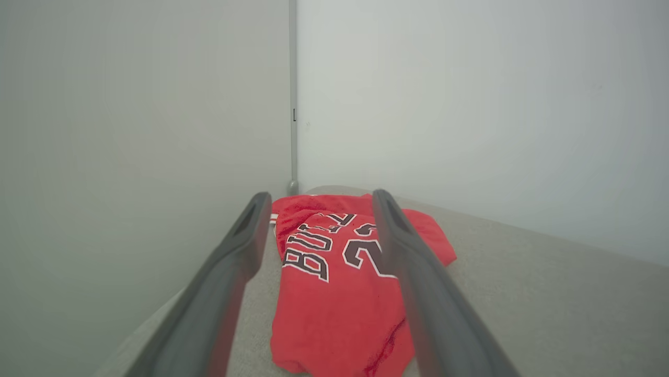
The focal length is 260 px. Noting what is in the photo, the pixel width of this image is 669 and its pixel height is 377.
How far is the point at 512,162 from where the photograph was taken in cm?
55.5

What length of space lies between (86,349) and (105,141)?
0.32 metres

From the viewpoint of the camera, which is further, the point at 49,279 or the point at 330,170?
the point at 330,170

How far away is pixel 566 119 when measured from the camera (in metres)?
0.49

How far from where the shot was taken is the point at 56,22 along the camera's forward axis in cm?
26.5

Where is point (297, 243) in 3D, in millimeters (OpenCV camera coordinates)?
(-44, 78, 323)

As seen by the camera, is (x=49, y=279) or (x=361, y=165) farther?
(x=361, y=165)

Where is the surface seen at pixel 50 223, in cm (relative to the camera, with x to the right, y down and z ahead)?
(-35.3, 5.3, 30.2)

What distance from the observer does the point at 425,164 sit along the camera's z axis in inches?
25.33

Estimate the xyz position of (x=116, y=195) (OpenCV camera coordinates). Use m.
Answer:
(-0.319, 0.021, 0.369)

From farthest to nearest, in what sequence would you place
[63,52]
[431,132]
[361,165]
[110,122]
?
[361,165]
[431,132]
[110,122]
[63,52]

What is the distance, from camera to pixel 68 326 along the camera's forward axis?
0.34 metres

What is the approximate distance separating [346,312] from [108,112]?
0.40 m

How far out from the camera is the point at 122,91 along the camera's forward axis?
1.135ft

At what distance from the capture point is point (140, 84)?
366mm

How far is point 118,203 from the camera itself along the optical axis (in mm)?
374

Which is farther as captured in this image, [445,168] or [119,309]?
[445,168]

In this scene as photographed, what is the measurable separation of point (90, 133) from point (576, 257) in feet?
2.29

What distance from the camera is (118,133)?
1.159 feet

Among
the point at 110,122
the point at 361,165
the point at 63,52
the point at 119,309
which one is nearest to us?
the point at 63,52

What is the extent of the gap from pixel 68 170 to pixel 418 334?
436mm

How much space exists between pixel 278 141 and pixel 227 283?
660mm
